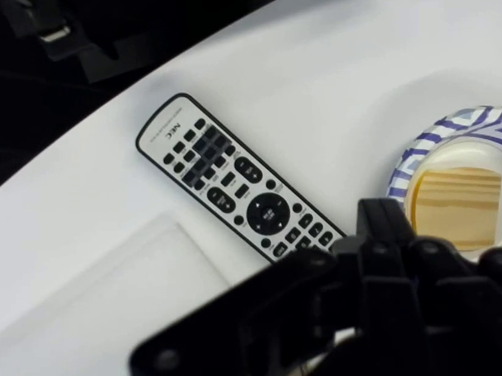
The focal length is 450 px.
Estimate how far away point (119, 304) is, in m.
0.321
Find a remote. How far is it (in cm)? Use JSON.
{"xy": [186, 142], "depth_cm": 29.5}
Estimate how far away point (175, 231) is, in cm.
32.1
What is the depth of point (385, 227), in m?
0.143
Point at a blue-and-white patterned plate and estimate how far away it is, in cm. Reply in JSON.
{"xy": [499, 127], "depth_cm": 31.8}
